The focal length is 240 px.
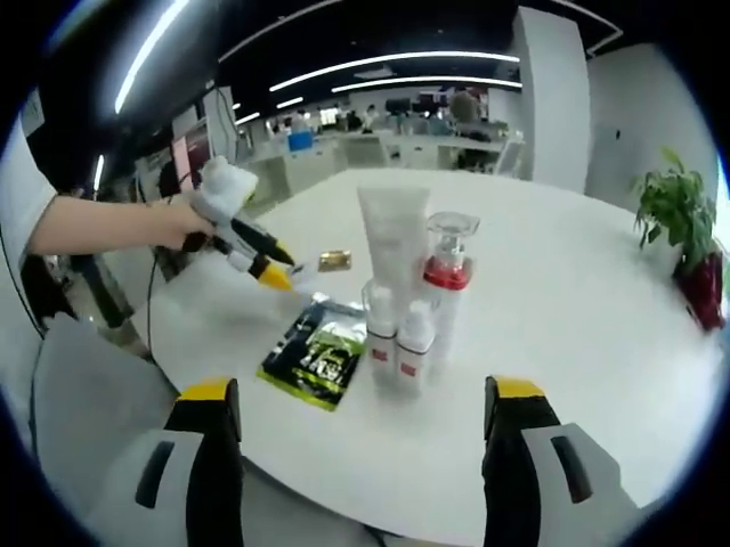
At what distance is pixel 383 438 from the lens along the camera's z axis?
7.62 inches

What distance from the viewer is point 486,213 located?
1.892 feet

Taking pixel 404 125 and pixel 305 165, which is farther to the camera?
pixel 404 125

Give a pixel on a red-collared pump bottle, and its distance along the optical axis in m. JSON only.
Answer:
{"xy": [447, 279], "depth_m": 0.178}

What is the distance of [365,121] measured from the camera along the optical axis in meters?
4.230

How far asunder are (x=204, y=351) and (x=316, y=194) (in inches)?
28.63

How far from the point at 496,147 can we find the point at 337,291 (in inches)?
100.51

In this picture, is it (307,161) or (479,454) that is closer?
(479,454)

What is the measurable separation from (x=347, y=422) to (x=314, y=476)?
0.228 ft

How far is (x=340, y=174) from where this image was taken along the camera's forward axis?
1131 mm

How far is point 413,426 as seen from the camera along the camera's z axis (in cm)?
19.9

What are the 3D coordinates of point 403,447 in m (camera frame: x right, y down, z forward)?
(0.039, 0.163, 0.183)

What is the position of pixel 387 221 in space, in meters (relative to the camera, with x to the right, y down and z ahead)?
(0.021, -0.043, 0.194)

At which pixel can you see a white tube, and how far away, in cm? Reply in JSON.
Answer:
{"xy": [392, 234], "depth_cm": 19.7}

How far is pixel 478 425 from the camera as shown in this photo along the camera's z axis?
0.185 metres

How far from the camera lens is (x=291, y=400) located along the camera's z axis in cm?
23.7

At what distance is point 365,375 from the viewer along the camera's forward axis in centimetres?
25.7

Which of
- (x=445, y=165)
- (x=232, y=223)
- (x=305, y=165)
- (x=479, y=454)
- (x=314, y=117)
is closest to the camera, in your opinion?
(x=479, y=454)

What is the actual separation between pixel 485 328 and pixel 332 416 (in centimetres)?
21.7
